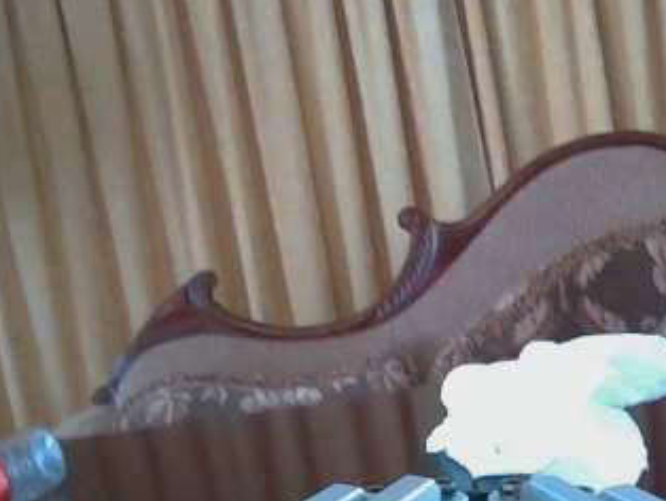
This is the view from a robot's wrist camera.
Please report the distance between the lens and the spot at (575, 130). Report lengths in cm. 256.7
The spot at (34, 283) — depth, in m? 2.829
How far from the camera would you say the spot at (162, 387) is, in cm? 197.1
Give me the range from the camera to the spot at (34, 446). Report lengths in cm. 78.6
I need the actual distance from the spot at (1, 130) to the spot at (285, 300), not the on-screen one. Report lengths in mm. 1055
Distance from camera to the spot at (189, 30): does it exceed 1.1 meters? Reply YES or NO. YES
